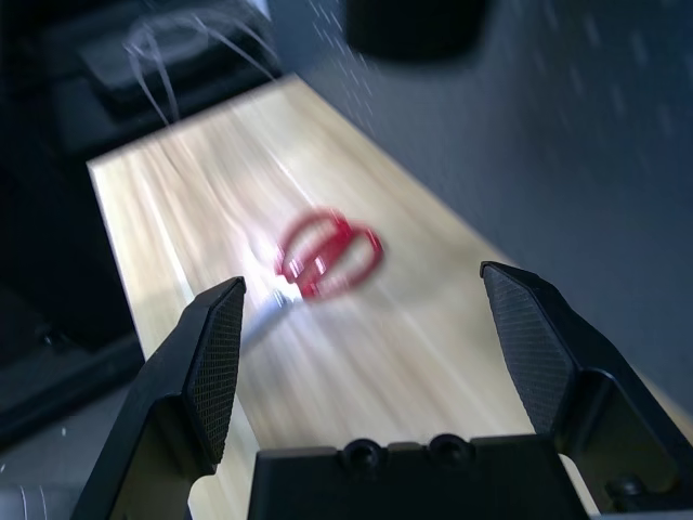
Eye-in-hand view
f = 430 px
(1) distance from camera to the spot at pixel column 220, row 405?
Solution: The camera is 3.9 in from the spot at pixel column 220, row 405.
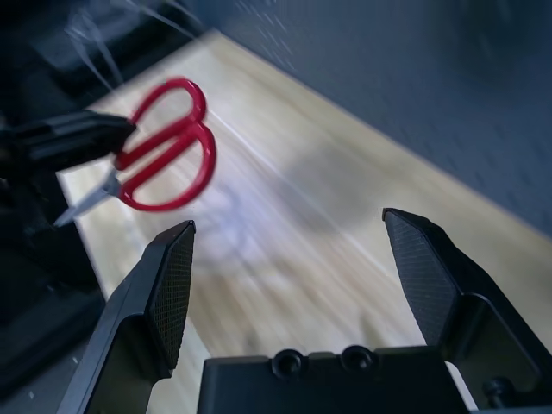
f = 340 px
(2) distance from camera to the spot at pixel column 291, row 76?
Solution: The camera is 14.9 in from the spot at pixel column 291, row 76.
